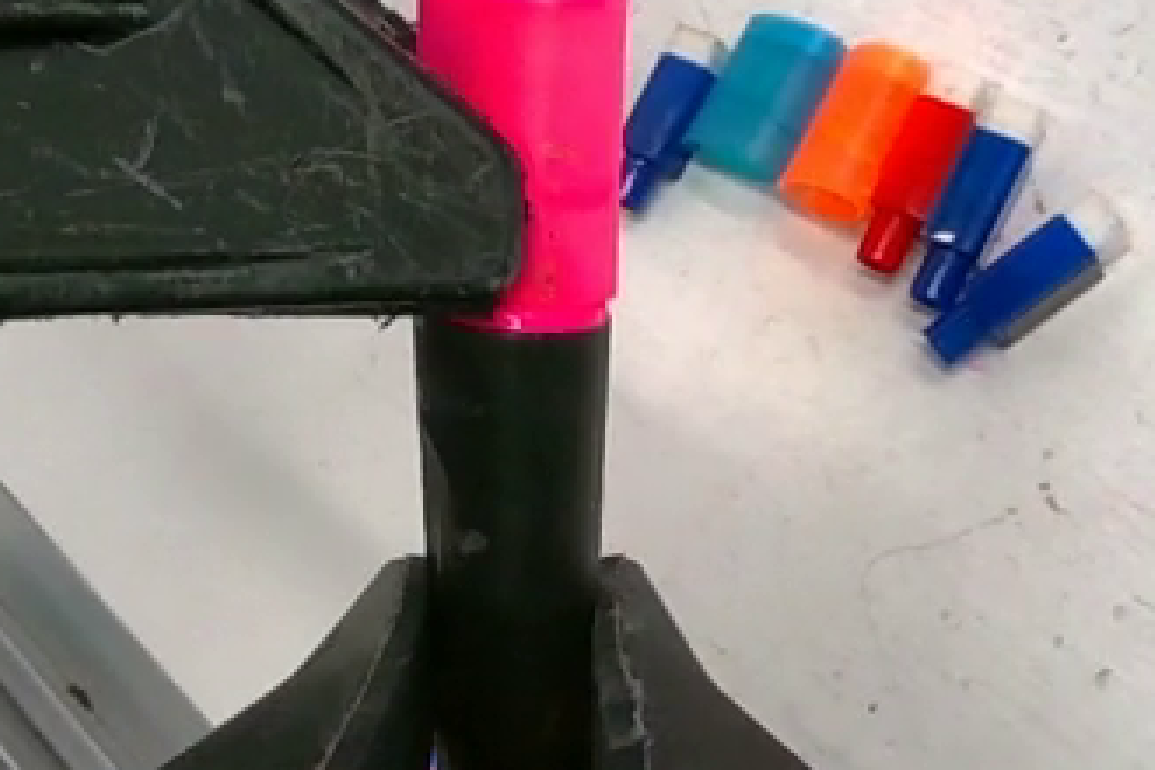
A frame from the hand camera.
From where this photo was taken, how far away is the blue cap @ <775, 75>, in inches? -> 11.0 in from the camera.
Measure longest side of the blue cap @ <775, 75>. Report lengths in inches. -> It comes to about 1.3 in.
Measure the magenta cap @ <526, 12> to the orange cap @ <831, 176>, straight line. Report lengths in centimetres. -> My estimate is 16.1 cm.
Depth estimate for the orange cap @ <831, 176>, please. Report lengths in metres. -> Maybe 0.262 m.
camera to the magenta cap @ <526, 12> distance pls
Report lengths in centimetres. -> Approximately 11.1 cm.
